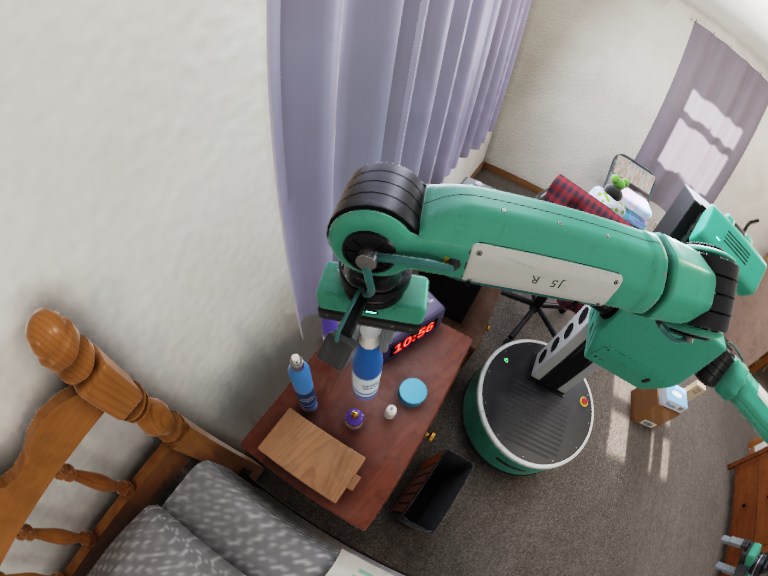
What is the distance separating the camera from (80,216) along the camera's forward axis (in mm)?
251

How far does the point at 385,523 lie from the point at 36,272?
128.3 cm

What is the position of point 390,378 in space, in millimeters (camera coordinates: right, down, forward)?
(16, 226, 767)

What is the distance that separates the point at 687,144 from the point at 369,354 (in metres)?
2.947

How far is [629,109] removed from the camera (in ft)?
5.552

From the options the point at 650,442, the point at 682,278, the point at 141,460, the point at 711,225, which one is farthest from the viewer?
the point at 650,442

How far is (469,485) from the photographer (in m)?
1.109

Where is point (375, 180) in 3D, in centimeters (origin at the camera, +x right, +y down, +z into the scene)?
(-0.6, -7.8, 22.1)

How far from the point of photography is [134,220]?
333 millimetres

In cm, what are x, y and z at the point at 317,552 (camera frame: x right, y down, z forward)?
(-13.2, 52.6, 46.2)

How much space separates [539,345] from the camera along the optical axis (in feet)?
4.170

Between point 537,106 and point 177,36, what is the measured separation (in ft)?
9.022

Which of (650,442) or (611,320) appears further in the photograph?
(650,442)

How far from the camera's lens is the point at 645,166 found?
1.834m

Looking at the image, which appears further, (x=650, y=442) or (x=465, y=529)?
(x=650, y=442)

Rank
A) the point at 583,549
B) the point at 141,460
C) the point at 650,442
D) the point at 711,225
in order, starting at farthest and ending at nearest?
the point at 650,442 → the point at 583,549 → the point at 141,460 → the point at 711,225

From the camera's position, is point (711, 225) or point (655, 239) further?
point (711, 225)

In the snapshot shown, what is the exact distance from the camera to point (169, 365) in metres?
0.513

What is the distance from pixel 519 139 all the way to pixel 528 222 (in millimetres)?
2812

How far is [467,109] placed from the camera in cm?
113.2

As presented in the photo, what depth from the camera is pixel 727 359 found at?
1.441 ft

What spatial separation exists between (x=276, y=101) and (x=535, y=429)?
126.3 centimetres

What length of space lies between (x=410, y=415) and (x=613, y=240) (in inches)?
24.72
